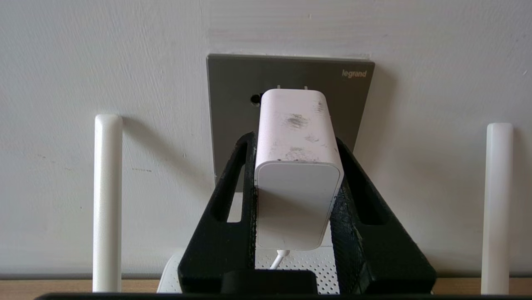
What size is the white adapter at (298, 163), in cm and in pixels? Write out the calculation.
True size ≈ 7.3 cm
Edge pixels: (296, 249), (301, 89)
Apparent size = √((301 − 296)² + (249 − 89)²) = 160 px
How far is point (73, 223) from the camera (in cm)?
20.5
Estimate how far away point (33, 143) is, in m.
0.168
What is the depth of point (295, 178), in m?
0.097
